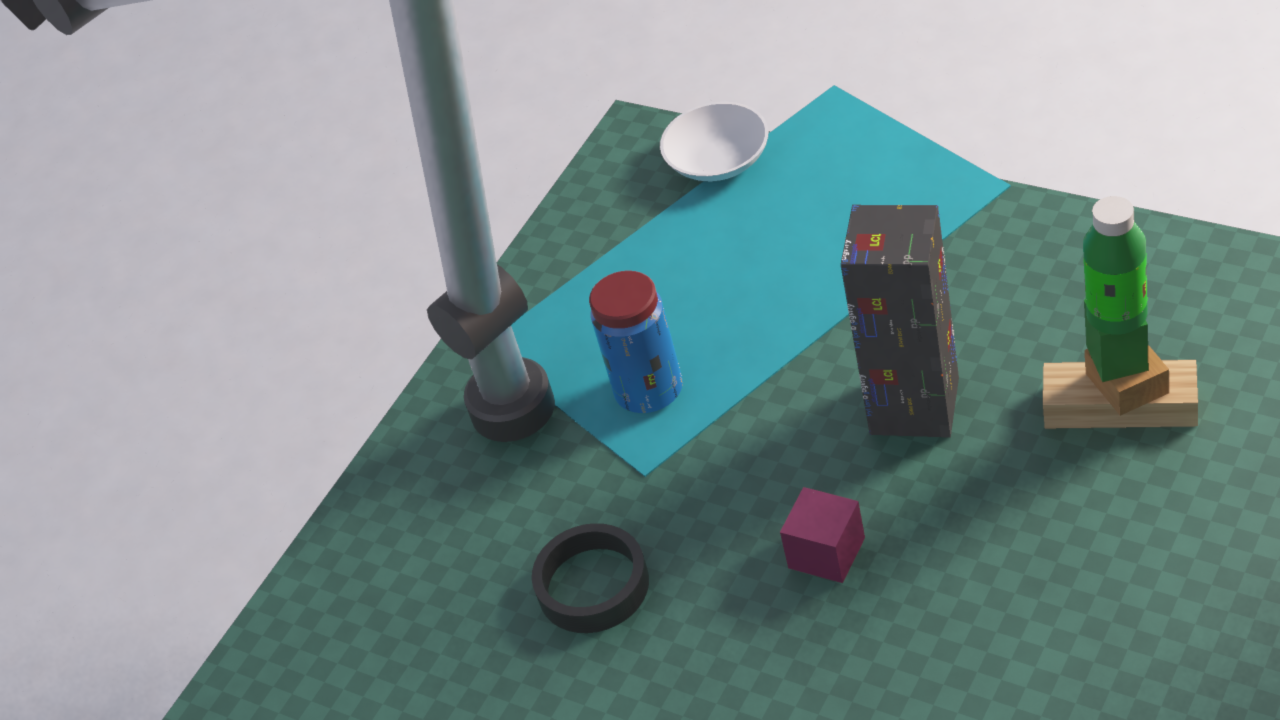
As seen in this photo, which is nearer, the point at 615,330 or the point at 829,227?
the point at 615,330

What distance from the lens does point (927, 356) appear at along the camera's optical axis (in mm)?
1689

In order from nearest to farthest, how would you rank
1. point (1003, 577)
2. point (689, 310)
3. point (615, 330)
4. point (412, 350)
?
1. point (1003, 577)
2. point (615, 330)
3. point (689, 310)
4. point (412, 350)

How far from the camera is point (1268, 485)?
166.6 centimetres

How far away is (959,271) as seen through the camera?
6.191 feet

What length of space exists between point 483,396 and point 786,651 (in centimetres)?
37.1

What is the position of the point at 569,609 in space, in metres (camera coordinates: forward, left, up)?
(1.685, 0.056, -0.200)

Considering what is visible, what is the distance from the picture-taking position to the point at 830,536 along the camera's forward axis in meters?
1.654

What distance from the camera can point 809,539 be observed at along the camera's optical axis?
1.656 meters

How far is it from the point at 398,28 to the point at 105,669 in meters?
1.339

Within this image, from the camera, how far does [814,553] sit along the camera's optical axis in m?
1.667

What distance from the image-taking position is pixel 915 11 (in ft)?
10.240

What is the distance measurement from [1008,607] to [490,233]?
0.504 m

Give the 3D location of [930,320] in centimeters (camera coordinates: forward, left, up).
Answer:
(165.7, -22.9, 3.1)

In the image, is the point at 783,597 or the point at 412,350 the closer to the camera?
the point at 783,597

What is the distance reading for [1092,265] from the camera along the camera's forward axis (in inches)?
63.28

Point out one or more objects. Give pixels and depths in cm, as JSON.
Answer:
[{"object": "box", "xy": [901, 319], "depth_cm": 166.3}]

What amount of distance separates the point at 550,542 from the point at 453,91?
16.00 inches
